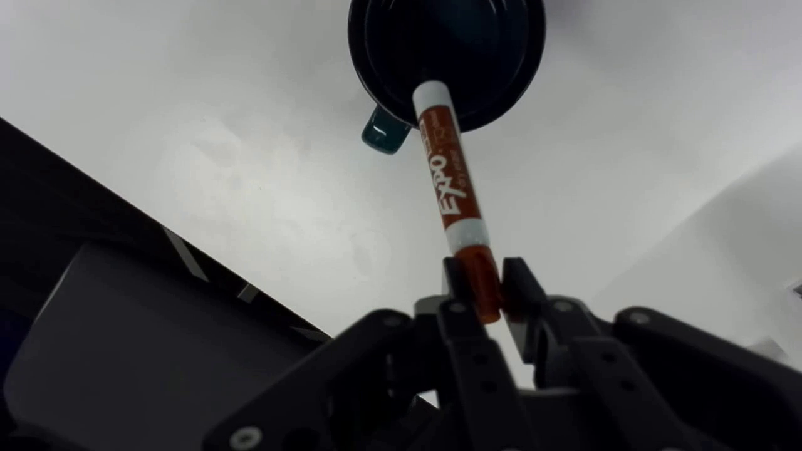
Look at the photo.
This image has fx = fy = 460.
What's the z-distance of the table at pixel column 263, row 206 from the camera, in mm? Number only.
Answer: 387
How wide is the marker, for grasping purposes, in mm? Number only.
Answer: 15
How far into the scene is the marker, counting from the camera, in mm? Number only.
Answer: 192
